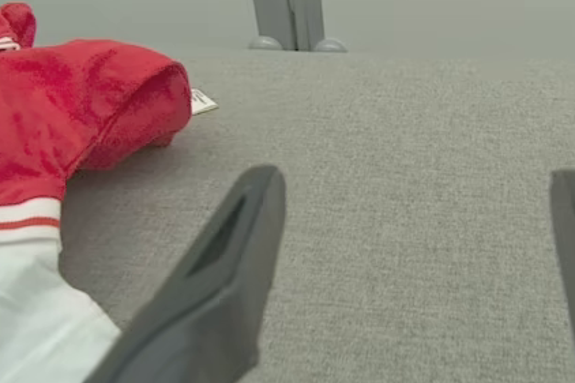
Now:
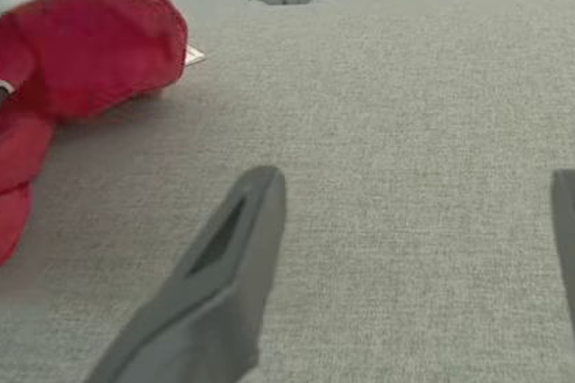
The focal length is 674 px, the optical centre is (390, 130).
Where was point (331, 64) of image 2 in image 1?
[344, 123]
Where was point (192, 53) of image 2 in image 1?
[203, 101]
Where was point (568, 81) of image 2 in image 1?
out of view
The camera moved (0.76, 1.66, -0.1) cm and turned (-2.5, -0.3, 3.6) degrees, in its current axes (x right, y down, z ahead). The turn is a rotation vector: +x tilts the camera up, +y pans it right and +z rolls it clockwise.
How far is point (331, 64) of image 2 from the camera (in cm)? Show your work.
Same point in image 1: (344, 123)
Lens distortion: small
With the camera's turn undone = (344, 123) rotated by (2.5, 0.3, -3.6) degrees = (346, 96)
Disparity in y = 96 - 64 = 32 px
Pixels from centre = 96 - 130 = -34 px
Depth = (focal length * move down - pixels from centre * move ahead) / disparity = (674 * 1.66 - (-34) * (-0.1)) / 32 = (1118.84 - 3.4) / 32 = 1115.44 / 32 = 34.9 cm
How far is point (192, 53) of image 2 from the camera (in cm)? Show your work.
Same point in image 1: (203, 101)
Lens distortion: small
With the camera's turn undone = (203, 101) rotated by (2.5, 0.3, -3.6) degrees = (204, 83)
Disparity in y = 83 - 53 = 30 px
Pixels from centre = 83 - 130 = -47 px
Depth = (focal length * move down - pixels from centre * move ahead) / disparity = (674 * 1.66 - (-47) * (-0.1)) / 30 = (1118.84 - 4.7) / 30 = 1114.14 / 30 = 37.1 cm
